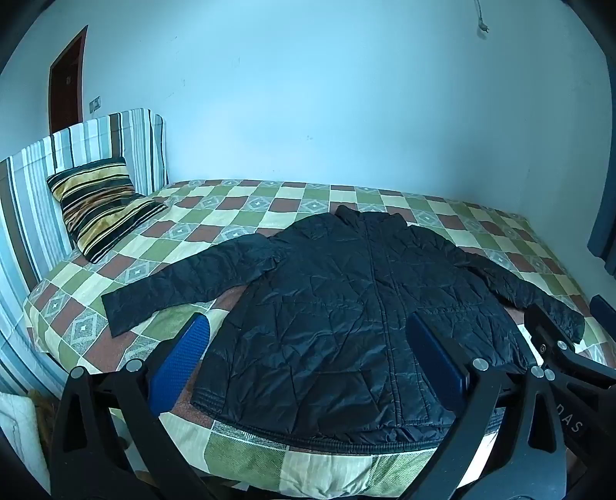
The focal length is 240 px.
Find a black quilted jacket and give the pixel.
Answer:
[339, 308]

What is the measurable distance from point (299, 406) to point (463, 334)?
0.288 metres

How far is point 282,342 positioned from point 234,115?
0.959m

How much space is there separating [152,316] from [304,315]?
0.284 m

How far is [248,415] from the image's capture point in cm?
22.5

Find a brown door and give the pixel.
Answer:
(66, 81)

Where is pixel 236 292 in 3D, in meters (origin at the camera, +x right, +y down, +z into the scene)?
(-0.138, 0.081, 0.440)

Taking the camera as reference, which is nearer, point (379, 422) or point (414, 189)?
point (379, 422)

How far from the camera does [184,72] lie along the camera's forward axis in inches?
30.58

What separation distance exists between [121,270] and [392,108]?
1.064m

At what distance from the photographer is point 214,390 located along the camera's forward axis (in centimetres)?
24.3

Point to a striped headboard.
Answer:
(77, 142)

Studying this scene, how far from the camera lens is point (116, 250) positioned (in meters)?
0.542

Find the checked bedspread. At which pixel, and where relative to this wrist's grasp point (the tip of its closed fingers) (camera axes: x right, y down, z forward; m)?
[231, 208], offset (-0.262, -0.178, 0.642)

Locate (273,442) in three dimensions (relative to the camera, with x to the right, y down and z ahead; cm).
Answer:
(-4.1, 22.4, 20.9)

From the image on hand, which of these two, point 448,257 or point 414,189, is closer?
point 448,257

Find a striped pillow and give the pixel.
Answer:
(100, 204)

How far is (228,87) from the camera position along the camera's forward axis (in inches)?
32.19

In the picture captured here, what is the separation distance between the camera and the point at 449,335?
329 millimetres

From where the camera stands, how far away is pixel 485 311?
35.7cm

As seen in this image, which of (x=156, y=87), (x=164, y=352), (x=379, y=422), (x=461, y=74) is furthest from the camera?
(x=156, y=87)

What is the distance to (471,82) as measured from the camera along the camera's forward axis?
0.632 meters
